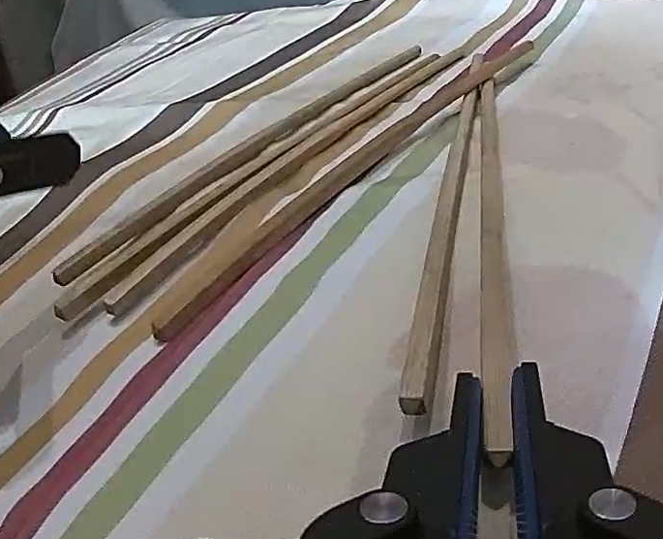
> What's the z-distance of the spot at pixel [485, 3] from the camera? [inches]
16.0 inches.
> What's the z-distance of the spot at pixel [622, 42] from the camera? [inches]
12.1 inches.
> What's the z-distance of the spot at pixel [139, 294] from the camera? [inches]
8.0 inches.
